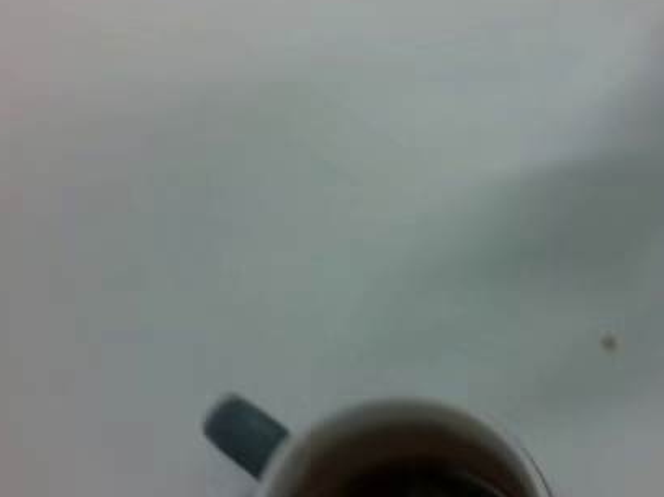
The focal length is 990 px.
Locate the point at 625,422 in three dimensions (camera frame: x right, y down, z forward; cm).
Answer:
(9.9, 5.9, 34.2)

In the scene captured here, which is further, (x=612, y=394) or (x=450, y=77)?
(x=450, y=77)

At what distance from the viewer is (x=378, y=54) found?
17.21 inches

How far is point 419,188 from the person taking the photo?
1.320ft

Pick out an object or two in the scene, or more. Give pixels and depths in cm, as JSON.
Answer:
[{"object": "tabletop", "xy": [280, 167], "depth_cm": 41.8}]

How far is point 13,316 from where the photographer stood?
407 millimetres

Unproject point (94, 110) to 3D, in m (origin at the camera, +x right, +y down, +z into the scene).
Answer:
(-0.107, -0.063, 0.449)

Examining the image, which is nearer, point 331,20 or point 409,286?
point 409,286

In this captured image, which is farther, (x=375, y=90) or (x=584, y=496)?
(x=375, y=90)

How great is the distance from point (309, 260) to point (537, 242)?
88 millimetres

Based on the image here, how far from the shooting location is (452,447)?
285 millimetres

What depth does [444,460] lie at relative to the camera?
292 mm

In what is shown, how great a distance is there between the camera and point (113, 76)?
45.7cm

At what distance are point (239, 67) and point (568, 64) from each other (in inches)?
5.58

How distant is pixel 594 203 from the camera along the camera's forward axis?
384 millimetres

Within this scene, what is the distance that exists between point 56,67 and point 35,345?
0.459 ft

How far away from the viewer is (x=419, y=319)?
1.229ft

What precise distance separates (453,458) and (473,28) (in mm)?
215
